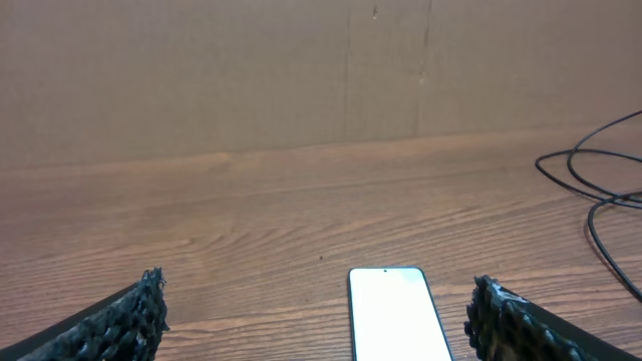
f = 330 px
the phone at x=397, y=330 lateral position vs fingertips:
64mm to the right
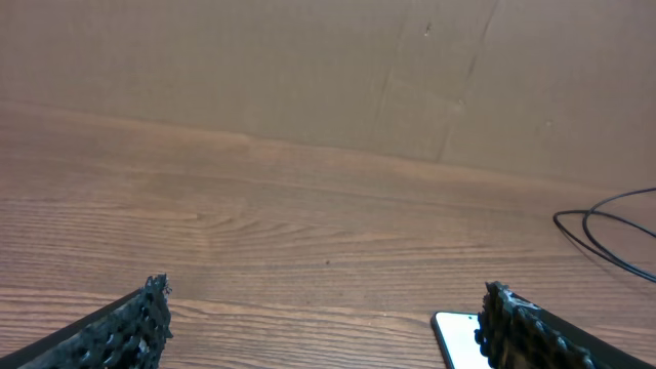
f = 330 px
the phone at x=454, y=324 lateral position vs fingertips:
118mm to the right
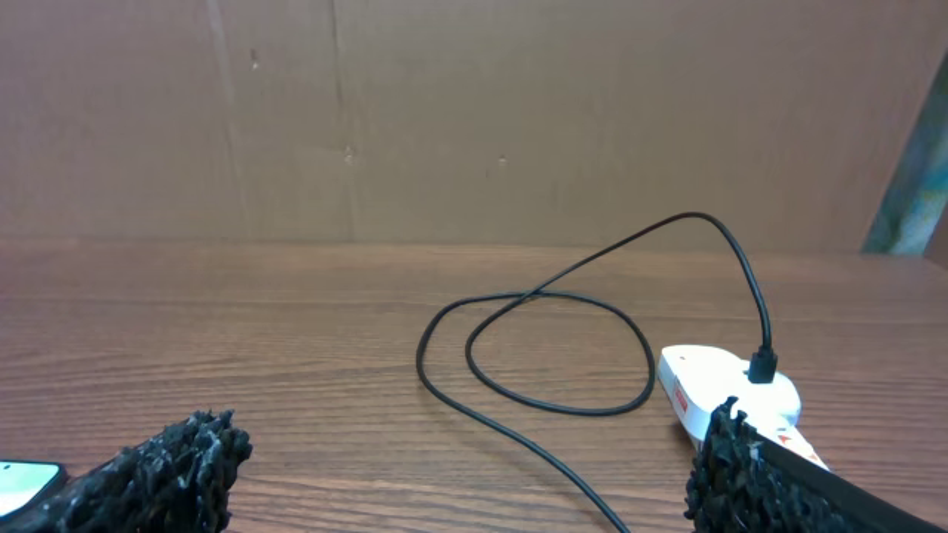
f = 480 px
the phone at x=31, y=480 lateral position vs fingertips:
269mm to the left
